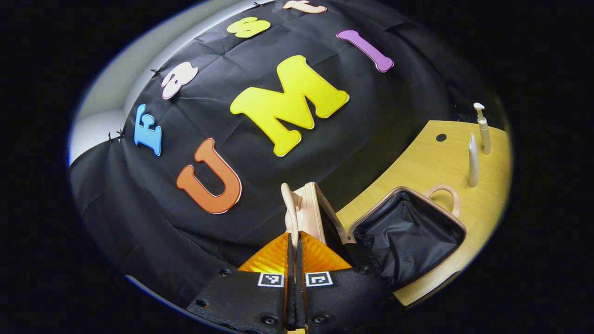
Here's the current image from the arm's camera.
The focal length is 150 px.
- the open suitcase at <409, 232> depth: 0.266 m
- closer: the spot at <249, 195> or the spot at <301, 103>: the spot at <301, 103>
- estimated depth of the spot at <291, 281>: 0.063 m
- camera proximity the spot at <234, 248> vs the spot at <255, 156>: the spot at <255, 156>
